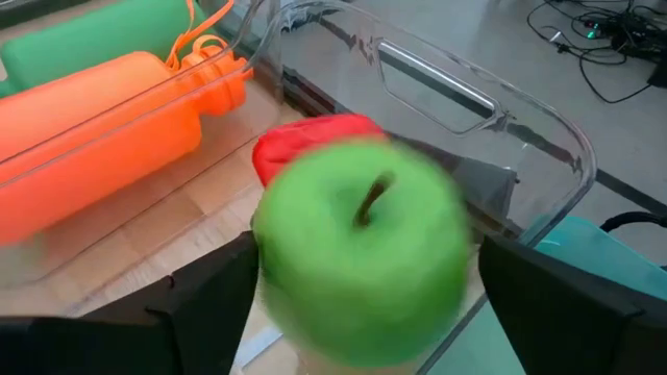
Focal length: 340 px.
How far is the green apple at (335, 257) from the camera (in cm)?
10.3
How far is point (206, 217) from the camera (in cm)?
23.1
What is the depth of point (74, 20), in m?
0.240
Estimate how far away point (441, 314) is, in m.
0.096
